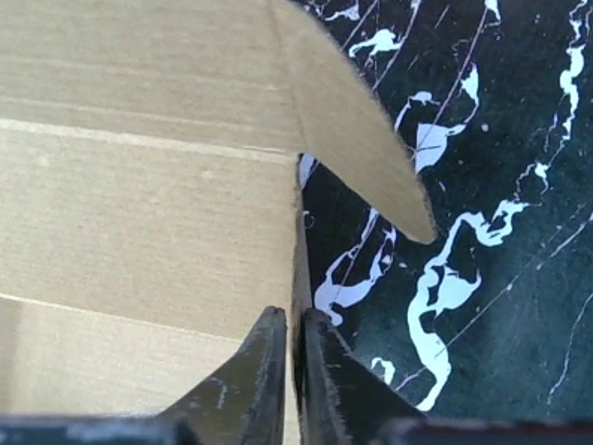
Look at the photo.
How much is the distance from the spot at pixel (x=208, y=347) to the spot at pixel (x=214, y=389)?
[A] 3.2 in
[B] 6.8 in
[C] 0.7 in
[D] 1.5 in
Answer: [B]
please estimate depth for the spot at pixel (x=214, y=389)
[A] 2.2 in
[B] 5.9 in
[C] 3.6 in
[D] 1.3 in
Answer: [C]
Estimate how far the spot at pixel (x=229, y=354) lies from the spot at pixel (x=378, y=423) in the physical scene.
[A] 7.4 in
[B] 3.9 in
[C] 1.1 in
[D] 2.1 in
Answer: [A]
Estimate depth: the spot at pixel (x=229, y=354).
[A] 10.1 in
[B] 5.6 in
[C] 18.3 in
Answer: [A]
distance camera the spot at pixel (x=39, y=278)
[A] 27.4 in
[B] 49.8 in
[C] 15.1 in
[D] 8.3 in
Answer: [D]
